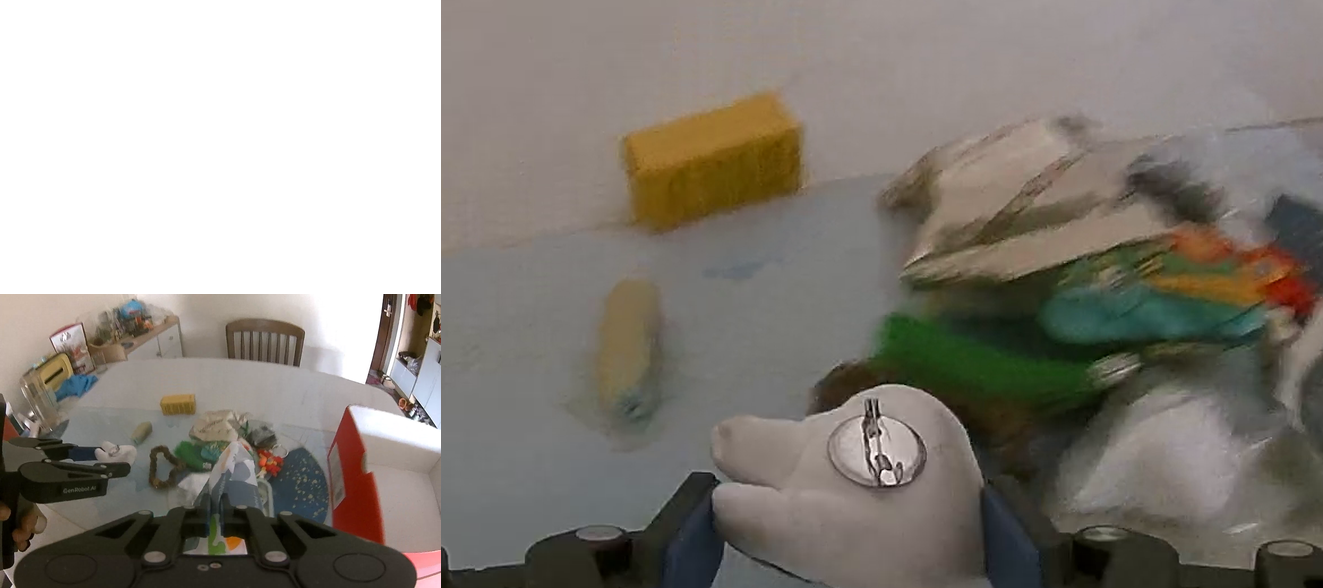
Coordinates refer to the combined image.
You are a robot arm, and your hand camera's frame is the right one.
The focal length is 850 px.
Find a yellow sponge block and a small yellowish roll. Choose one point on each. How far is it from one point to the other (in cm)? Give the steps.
Yellow sponge block: pixel (716, 174), depth ≈ 33.6 cm
Small yellowish roll: pixel (631, 364), depth ≈ 26.5 cm
Gap across the image ≈ 7.2 cm
Depth gap = 33.6 - 26.5 = 7.1 cm
Straight-line distance = √(gap across the image² + depth gap²) = √(7.2² + 7.1²) = 10.1 cm
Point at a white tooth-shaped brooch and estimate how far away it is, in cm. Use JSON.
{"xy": [861, 499], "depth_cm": 14.4}
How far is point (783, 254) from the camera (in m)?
0.332
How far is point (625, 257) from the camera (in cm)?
33.2
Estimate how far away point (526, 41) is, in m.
0.467
